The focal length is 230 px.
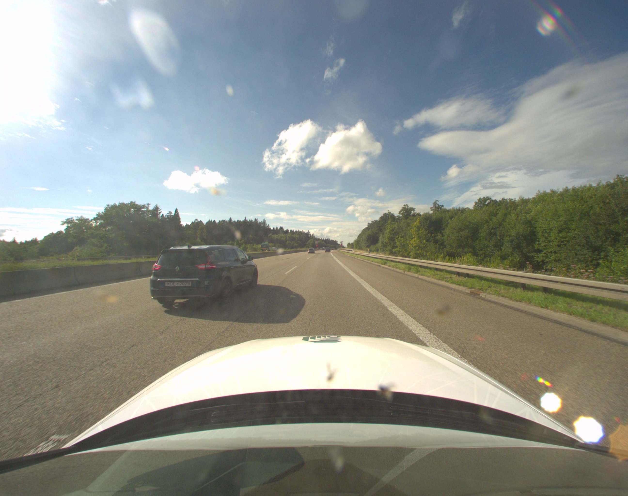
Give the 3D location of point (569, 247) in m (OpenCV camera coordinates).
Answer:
(29.85, 0.14, 27.90)

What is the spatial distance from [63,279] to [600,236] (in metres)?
42.7

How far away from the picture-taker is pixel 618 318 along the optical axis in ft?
14.0

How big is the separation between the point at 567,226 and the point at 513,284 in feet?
114

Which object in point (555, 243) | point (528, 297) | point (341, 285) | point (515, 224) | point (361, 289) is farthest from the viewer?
point (515, 224)

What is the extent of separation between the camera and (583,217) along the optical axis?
29196mm

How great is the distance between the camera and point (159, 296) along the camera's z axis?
4.20 m

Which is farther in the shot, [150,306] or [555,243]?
[555,243]

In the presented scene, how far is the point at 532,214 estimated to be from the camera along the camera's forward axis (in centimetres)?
3851

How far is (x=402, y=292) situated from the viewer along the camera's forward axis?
7.68m

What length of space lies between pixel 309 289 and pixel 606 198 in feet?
141

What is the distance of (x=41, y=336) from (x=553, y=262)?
45606 mm

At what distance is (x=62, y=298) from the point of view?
7603 mm

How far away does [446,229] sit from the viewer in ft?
169

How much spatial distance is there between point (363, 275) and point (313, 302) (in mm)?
6299

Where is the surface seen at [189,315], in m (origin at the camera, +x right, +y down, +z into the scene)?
(-2.46, 1.30, 4.48)

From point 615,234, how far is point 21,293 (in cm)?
4493

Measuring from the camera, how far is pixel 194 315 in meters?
4.49

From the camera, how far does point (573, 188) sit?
34.6 m

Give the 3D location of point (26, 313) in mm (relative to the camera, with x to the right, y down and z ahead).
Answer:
(-7009, 1592, 5643)

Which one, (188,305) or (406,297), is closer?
(188,305)

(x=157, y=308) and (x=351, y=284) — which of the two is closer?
(x=157, y=308)

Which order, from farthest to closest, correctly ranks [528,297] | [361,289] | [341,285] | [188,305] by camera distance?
[341,285] → [361,289] → [528,297] → [188,305]
